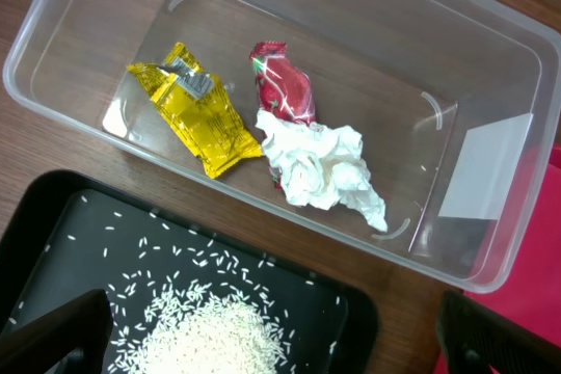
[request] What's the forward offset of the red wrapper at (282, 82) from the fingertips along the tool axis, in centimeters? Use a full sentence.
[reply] The gripper's remaining advance to be level with the red wrapper at (282, 82) is 19.8 centimeters.
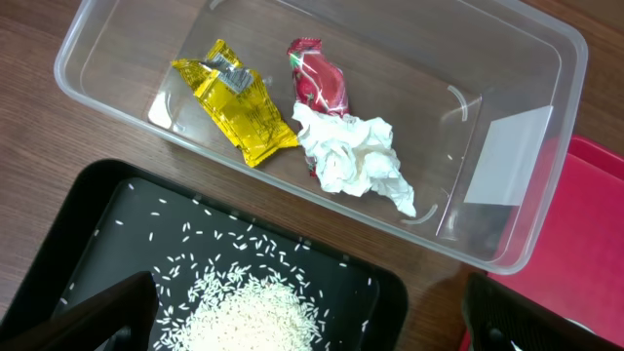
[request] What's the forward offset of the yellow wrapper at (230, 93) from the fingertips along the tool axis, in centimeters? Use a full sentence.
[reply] The gripper's remaining advance to be level with the yellow wrapper at (230, 93) is 16.6 centimeters.
